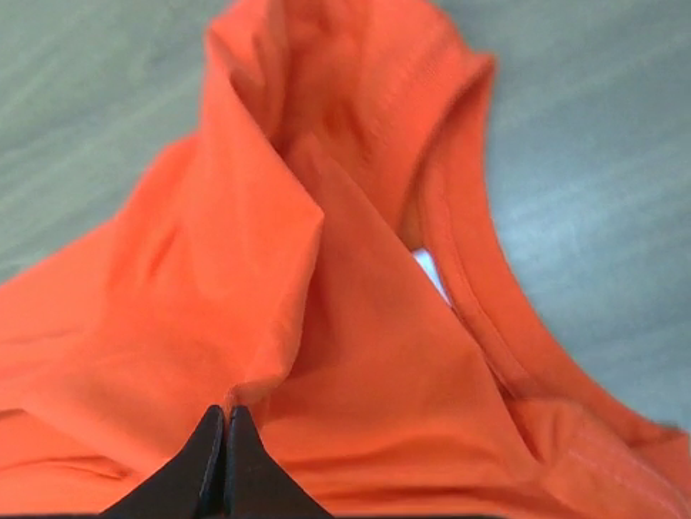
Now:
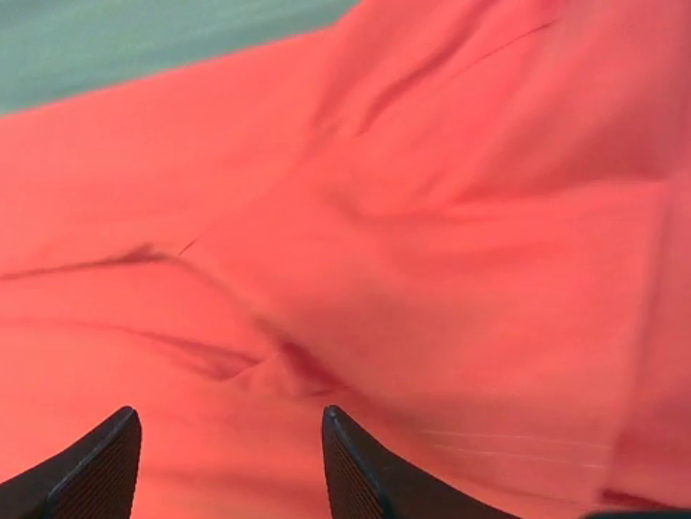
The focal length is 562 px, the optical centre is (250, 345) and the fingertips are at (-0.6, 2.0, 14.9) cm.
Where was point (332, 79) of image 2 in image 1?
[121, 250]
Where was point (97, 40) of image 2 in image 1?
out of view
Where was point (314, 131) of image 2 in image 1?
[110, 294]
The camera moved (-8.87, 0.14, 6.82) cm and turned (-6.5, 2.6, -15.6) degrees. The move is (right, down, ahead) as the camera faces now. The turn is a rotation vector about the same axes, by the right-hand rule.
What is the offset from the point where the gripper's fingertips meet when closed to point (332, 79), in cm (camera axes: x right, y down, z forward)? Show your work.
In image 1: (121, 250)
Lens distortion: small
Corrected for the turn = (121, 250) rotated by (6.5, -2.6, 15.6) degrees = (130, 146)
Disparity in x = 130 - 332 = -202 px
Pixels from centre = 130 - 250 = -120 px
Depth = (focal length * move right - pixels from centre * move ahead) / disparity = (562 * (-8.87) - (-120) * 6.82) / (-202) = (-4984.94 - (-818.4)) / (-202) = -4166.54 / (-202) = 20.6 cm
Right of the camera = (x - centre x) * depth / focal length = (332 - 250) * 20.6 / 562 = 3.0 cm
Down from the camera = (y - centre y) * depth / focal length = (79 - 345) * 20.6 / 562 = -9.8 cm
From the fingertips = (right, down, depth) - fingertips = (3.0, -9.8, 20.6) - (-0.6, 2.0, 14.9) = (3.6, -11.8, 5.7) cm
Between the fingers? no
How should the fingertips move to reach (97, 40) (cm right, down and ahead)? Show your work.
In image 1: out of view, so can't triangulate
Estimated depth ≈ 25.8 cm
Right of the camera ≈ -7.1 cm
Down from the camera ≈ -14.2 cm
From the fingertips = (right, down, depth) - fingertips = (-7.1, -14.2, 25.8) - (-0.6, 2.0, 14.9) = (-6.5, -16.2, 10.9) cm
Between the fingers? no
